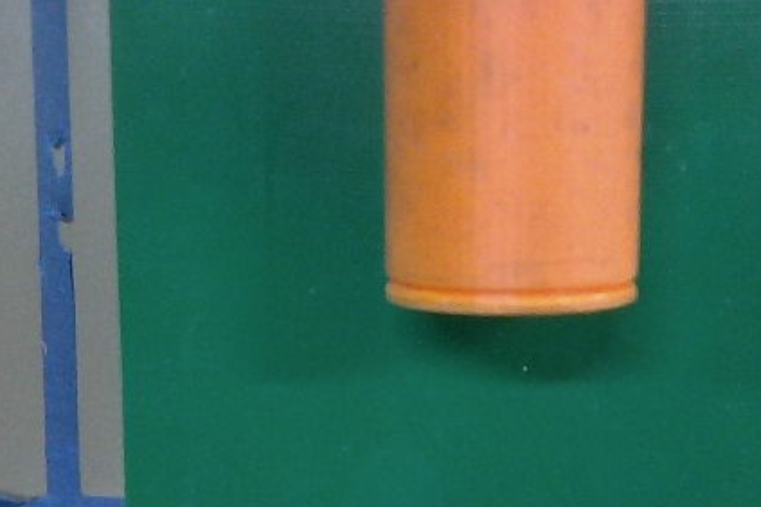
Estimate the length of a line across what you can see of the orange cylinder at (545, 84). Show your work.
True size ≈ 4.5 cm
Opposite edges: (387, 84), (641, 84)
Size in pixels = 641 − 387 = 254 px
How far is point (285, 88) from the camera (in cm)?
16.7
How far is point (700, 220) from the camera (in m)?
0.170
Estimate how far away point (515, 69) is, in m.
0.135
